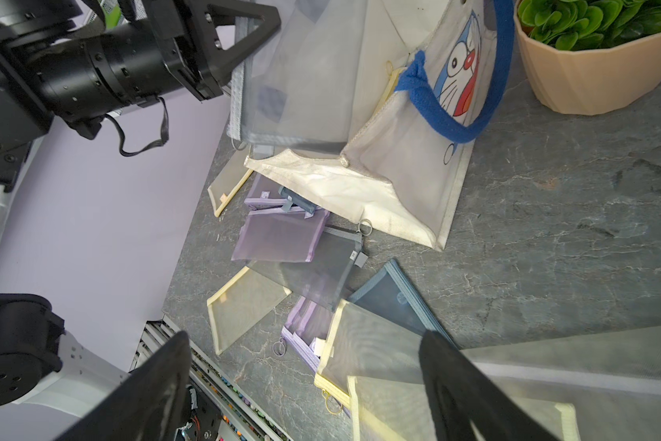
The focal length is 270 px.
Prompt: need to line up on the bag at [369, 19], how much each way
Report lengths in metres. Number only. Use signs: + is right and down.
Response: 0.082, -0.125

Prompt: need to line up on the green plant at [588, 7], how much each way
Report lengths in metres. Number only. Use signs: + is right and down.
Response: 0.237, -0.120

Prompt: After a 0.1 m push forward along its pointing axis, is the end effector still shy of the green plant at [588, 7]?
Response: yes

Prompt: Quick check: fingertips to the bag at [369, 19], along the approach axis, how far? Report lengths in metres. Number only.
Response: 0.344

